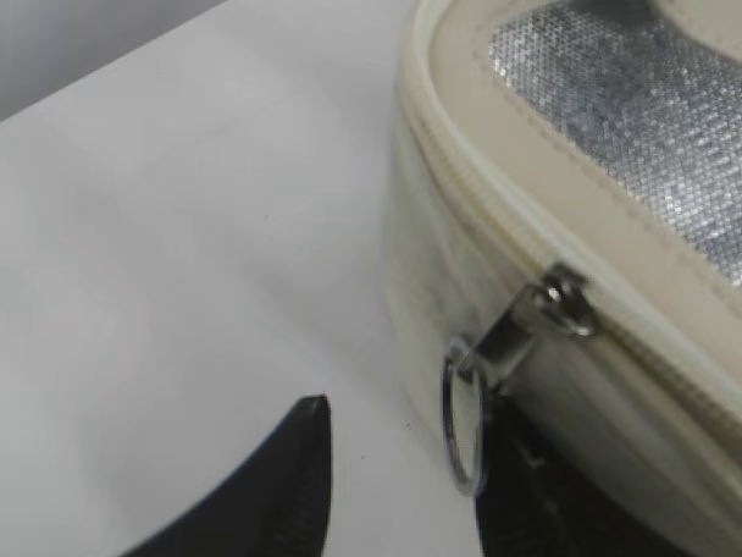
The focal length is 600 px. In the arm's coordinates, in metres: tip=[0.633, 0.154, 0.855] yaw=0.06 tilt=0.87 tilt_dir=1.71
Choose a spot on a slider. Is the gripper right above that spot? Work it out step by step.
Slider: at (564, 303)
Spot straight below the gripper: (425, 503)
Error right in the picture ≈ 0.027 m
Error up in the picture ≈ 0.009 m
Picture right, in the arm's axes = (cos(yaw), sin(yaw)) = (cos(0.06), sin(0.06)) = (0.998, 0.060)
Picture up, in the arm's axes = (-sin(yaw), cos(yaw)) = (-0.060, 0.998)
Move = error right · picture right + error up · picture up = 0.027 · (0.998, 0.060) + 0.009 · (-0.060, 0.998) = (0.026, 0.011) m
Goal = tip + move = (0.633, 0.154) + (0.026, 0.011) = (0.659, 0.165) m
Distance to move = √(0.026² + 0.011²) = 0.028 m
Lined up (within 0.02 m)? 0.028 ≥ 0.02, so no
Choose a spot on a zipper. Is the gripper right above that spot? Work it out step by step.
Zipper: at (488, 203)
Spot straight below the gripper: (425, 503)
Error right in the picture ≈ 0.017 m
Error up in the picture ≈ 0.026 m
Picture right, in the arm's axes = (cos(yaw), sin(yaw)) = (cos(0.06), sin(0.06)) = (0.998, 0.060)
Picture up, in the arm's axes = (-sin(yaw), cos(yaw)) = (-0.060, 0.998)
Move = error right · picture right + error up · picture up = 0.017 · (0.998, 0.060) + 0.026 · (-0.060, 0.998) = (0.015, 0.027) m
Goal = tip + move = (0.633, 0.154) + (0.015, 0.027) = (0.648, 0.181) m
Distance to move = √(0.015² + 0.027²) = 0.031 m
Lined up (within 0.02 m)? 0.031 ≥ 0.02, so no
